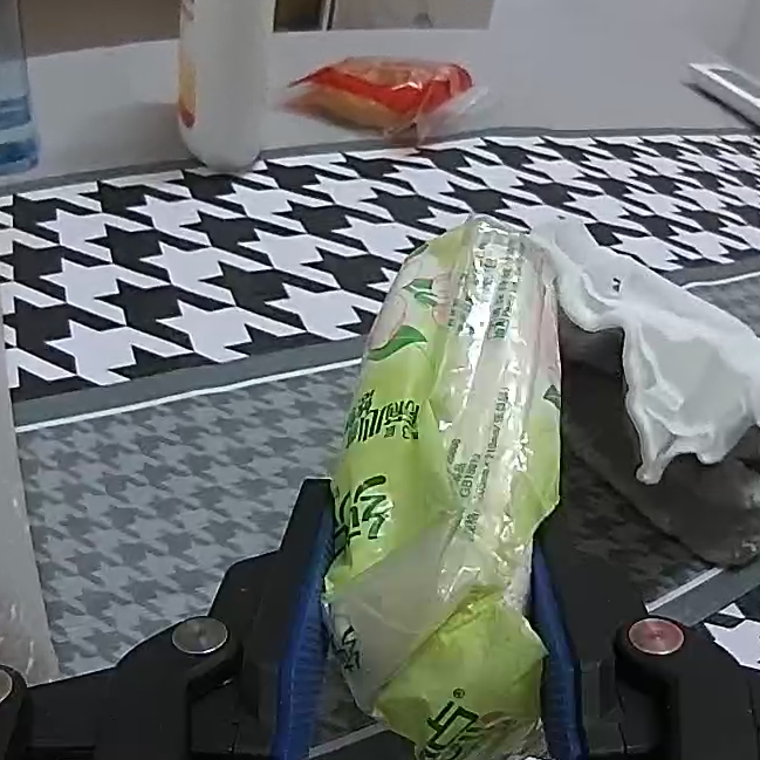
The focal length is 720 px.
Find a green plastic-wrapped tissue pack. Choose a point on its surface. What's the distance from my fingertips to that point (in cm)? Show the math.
Where the fingertips would meet: pixel (423, 499), depth ≈ 13.1 cm
Green plastic-wrapped tissue pack: pixel (449, 467), depth ≈ 9.9 cm
Forward = object depth − fingertip depth = 9.9 − 13.1 = -3.2 cm
Right of the fingertips ≈ 0.4 cm
Down from the fingertips ≈ -1.3 cm
Distance = √(forward² + right² + down²) = √((-3.2)² + 0.4² + (-1.3)²) = 3.5 cm
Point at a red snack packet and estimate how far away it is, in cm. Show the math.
Position in the image: (390, 97)
Opposite edges: (292, 92), (467, 102)
Size in pixels = √((467 − 292)² + (102 − 92)²) = 175 px
True size ≈ 8.6 cm
Depth = focal length × true size ÷ size in pixels = 720 × 8.6 ÷ 175 = 35.4 cm
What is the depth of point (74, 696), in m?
0.07
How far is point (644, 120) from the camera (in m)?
0.42
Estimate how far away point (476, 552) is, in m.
0.09
